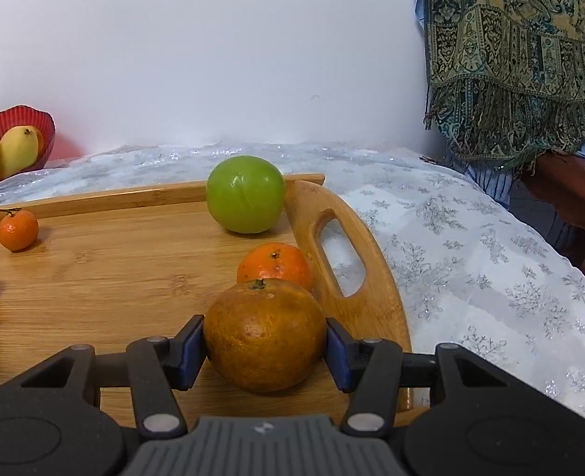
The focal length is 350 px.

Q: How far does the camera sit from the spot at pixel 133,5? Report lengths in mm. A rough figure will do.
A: 480
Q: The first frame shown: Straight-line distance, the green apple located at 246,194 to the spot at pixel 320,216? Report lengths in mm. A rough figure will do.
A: 58
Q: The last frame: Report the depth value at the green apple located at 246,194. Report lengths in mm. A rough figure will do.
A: 241
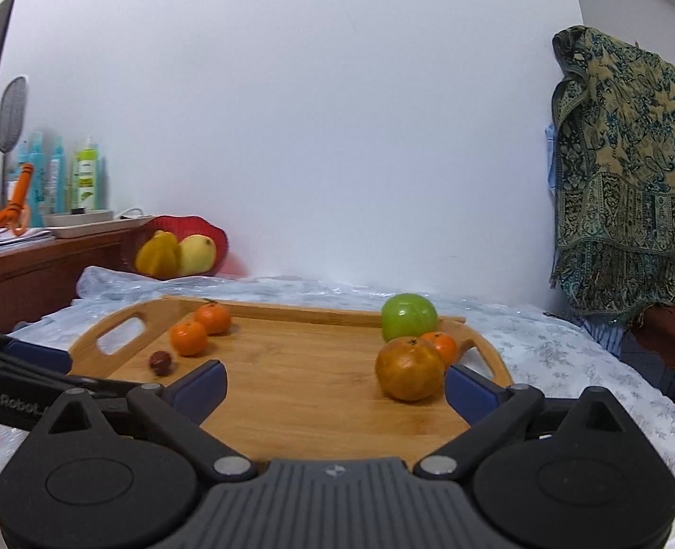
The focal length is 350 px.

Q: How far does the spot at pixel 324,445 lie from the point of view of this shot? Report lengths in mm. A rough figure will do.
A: 209
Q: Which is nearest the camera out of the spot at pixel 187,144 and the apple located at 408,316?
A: apple located at 408,316
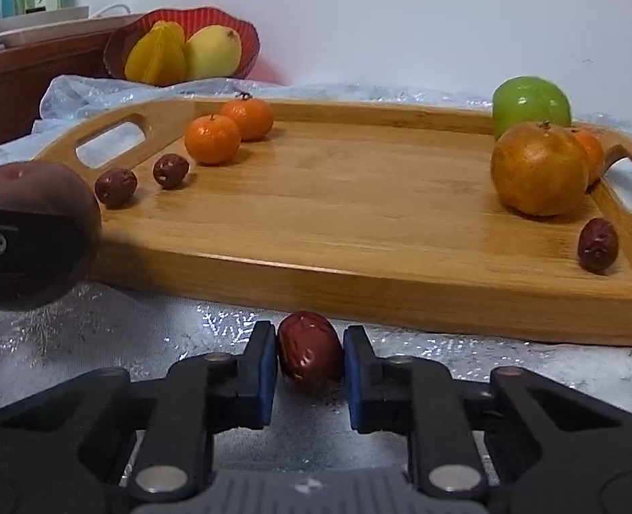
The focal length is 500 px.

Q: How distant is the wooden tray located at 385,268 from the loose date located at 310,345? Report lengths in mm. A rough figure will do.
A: 50
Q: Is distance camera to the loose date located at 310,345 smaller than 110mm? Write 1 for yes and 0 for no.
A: 0
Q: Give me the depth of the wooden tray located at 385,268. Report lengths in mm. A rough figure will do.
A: 178
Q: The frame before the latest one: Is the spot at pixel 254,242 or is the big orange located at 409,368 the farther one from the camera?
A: spot at pixel 254,242
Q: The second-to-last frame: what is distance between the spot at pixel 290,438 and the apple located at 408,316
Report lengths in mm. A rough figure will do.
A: 166
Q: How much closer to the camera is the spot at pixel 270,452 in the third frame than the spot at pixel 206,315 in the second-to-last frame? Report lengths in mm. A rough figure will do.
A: 218
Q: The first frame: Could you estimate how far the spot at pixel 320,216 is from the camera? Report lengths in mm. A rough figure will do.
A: 259
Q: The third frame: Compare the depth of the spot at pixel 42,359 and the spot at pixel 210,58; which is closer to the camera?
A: spot at pixel 42,359
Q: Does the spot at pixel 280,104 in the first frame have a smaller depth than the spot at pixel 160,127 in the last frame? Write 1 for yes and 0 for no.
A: 0
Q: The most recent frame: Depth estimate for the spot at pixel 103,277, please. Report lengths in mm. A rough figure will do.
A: 213
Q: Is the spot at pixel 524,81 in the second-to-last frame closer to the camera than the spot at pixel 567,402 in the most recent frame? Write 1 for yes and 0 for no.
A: 0
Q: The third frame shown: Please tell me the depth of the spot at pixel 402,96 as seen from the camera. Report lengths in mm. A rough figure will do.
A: 567
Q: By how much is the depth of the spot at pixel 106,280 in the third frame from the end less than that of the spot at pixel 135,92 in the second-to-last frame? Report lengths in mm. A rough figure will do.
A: 523
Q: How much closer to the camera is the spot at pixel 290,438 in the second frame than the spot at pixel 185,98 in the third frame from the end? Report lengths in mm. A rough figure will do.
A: 372
